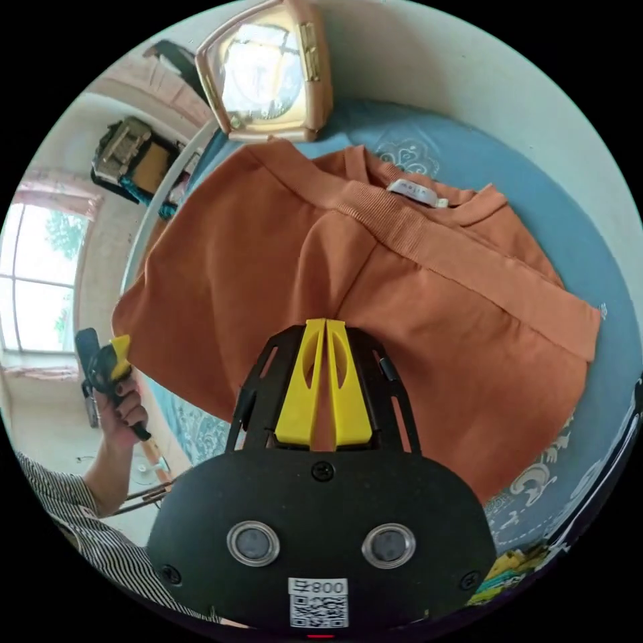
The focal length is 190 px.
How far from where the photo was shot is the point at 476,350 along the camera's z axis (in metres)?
0.20

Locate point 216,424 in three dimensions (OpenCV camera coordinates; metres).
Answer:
(-0.315, 0.281, 0.458)

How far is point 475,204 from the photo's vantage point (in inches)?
8.10

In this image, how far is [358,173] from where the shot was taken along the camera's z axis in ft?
0.95

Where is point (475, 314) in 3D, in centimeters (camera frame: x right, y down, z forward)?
(19.8, -1.7, 20.0)

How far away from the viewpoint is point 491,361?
19.0 cm

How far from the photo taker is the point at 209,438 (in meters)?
0.48

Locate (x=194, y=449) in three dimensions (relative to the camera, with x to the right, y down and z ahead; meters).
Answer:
(-0.480, 0.450, 0.513)

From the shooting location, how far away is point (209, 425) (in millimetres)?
472

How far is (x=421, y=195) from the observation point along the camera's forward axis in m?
0.25

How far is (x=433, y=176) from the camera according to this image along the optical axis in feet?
0.82

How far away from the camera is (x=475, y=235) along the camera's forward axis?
0.21m
